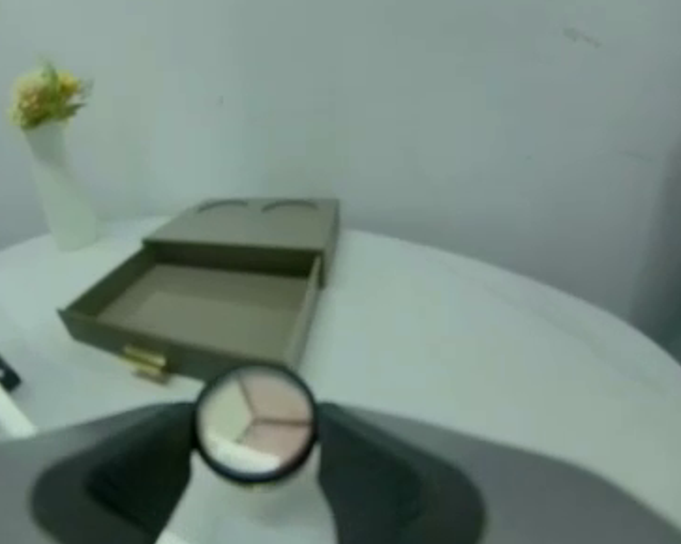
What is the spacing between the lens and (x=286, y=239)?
12.04 inches

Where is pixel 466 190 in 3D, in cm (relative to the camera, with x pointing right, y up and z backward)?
(19.9, 12.3, -44.0)

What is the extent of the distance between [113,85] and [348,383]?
2.383 ft

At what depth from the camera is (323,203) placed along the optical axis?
42.6 cm

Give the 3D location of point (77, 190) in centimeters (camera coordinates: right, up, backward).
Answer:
(-45.7, 15.2, -34.8)

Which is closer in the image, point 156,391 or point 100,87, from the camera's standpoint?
point 156,391

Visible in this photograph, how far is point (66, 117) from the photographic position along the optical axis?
28.7 cm

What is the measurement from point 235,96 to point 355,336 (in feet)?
1.43

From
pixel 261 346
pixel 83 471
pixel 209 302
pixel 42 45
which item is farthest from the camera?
pixel 42 45

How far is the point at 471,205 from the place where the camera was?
449mm

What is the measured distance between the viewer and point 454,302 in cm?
31.1

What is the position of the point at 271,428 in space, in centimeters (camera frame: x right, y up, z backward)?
(-2.4, -6.2, -10.1)

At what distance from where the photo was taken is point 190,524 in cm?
10.7

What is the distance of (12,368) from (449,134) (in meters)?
0.60

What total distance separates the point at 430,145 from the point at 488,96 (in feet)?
0.36

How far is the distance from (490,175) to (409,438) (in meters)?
0.44

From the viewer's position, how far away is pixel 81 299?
0.20m

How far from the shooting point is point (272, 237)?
311 mm

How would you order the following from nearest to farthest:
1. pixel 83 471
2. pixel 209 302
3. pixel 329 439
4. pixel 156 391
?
1. pixel 83 471
2. pixel 329 439
3. pixel 156 391
4. pixel 209 302

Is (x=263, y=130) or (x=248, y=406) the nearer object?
(x=248, y=406)

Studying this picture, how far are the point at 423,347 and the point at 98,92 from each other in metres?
0.80

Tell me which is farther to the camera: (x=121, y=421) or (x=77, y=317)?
(x=77, y=317)

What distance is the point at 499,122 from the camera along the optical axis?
383 mm
